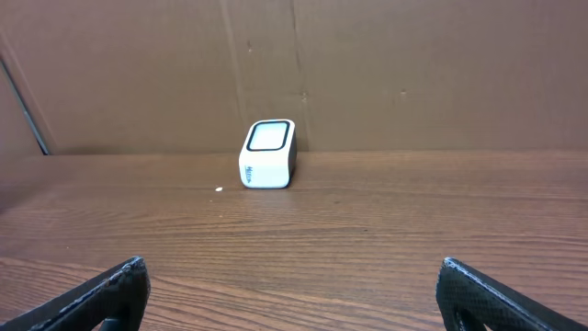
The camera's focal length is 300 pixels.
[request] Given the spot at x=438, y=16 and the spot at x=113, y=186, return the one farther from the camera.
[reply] The spot at x=113, y=186.
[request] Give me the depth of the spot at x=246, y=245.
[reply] 15.7 inches.
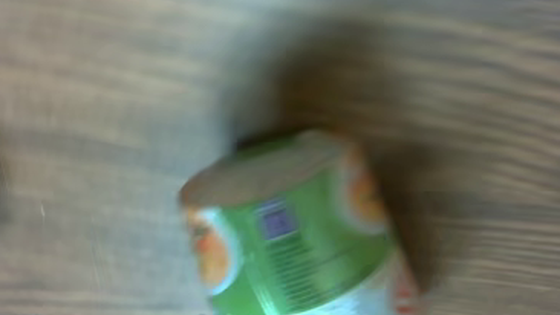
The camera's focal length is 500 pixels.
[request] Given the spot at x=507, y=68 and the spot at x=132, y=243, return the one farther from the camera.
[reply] The spot at x=132, y=243.
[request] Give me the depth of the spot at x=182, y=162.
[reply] 9.0 inches.
